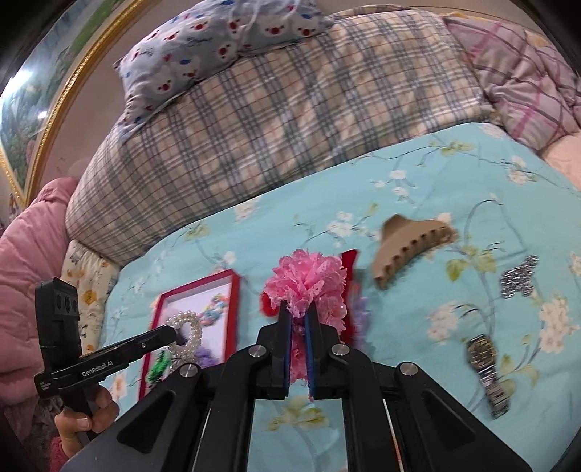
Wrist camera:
lens-to-spot at pixel (113, 180) distance: 42.7 centimetres.
the spot at pixel (321, 287) camera range: 11.5 centimetres.
estimated depth of the spot at pixel (364, 348): 19.8 centimetres.
nearer item, the spot at pixel (316, 116) vs the spot at pixel (123, 264): The spot at pixel (316, 116).
distance the spot at pixel (316, 116) to the spot at pixel (291, 121): 5.3 centimetres.
